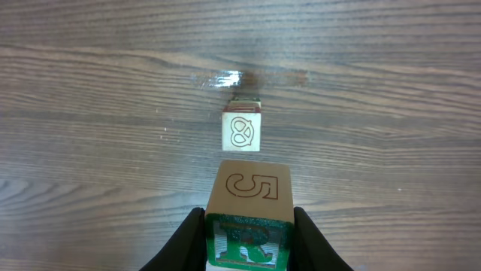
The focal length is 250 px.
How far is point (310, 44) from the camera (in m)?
0.253
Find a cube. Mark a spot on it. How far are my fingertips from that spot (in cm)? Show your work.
Where the fingertips would meet: at (239, 222), depth ≈ 9.5 cm
Cube: at (249, 211), depth ≈ 8.2 cm
Ahead = object depth - fingertip depth = 8.2 - 9.5 = -1.3 cm
Right of the fingertips ≈ 0.4 cm
Down from the fingertips ≈ -0.8 cm
Straight-line distance = √(ahead² + right² + down²) = √((-1.3)² + 0.4² + (-0.8)²) = 1.6 cm
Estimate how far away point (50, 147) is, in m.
0.291
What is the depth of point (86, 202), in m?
0.310
